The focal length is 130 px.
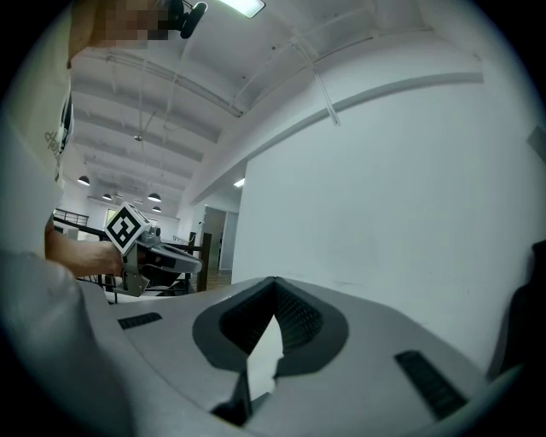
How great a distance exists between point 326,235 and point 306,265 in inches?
7.77

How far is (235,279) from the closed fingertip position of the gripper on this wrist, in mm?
1177

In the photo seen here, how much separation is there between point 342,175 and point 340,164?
0.235 ft

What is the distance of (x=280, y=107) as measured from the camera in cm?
115.7

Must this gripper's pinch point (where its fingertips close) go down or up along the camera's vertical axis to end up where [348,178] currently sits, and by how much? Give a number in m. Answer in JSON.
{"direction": "up", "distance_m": 0.246}

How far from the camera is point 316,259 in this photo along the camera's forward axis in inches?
24.83

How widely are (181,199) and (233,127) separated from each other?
4.707 metres

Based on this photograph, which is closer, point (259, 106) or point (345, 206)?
point (345, 206)

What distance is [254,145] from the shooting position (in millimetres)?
1300

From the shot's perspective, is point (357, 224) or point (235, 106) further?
point (235, 106)

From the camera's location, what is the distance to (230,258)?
4751 millimetres

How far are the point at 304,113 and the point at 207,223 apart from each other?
475.9 cm

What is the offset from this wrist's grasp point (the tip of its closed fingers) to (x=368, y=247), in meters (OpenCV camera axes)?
(0.413, 0.079, 0.367)

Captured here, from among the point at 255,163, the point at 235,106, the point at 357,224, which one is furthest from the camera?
the point at 235,106

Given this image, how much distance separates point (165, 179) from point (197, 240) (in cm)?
303.9

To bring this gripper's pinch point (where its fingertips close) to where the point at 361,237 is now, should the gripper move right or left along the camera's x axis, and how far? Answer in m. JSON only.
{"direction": "right", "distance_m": 0.392}

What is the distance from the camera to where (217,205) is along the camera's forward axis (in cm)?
455.5

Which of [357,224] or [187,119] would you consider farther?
[187,119]

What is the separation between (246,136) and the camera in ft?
5.039

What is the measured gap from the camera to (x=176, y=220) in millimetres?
5047

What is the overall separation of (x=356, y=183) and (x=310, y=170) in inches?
12.21

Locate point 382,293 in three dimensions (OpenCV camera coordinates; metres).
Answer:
(0.438, 0.311, 0.384)

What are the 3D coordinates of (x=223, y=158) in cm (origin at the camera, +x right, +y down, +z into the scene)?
(-86.8, -98.6, 200.6)

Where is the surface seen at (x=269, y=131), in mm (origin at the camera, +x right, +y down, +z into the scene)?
(-51, -866, 1172)

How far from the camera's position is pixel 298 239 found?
74.1 centimetres

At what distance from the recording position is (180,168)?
3986mm

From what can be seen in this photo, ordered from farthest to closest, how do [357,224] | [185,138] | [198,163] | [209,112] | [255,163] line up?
[198,163] → [185,138] → [209,112] → [255,163] → [357,224]
